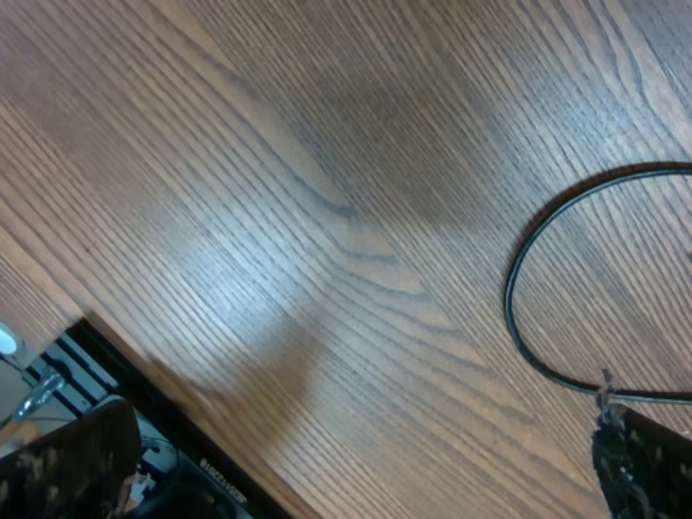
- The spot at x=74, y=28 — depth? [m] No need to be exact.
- 0.26 meters.
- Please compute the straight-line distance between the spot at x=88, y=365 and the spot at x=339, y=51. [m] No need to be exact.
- 0.27 meters.
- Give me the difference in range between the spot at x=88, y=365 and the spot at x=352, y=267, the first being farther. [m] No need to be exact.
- 0.05 meters.
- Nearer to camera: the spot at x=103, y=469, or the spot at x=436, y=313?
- The spot at x=103, y=469.
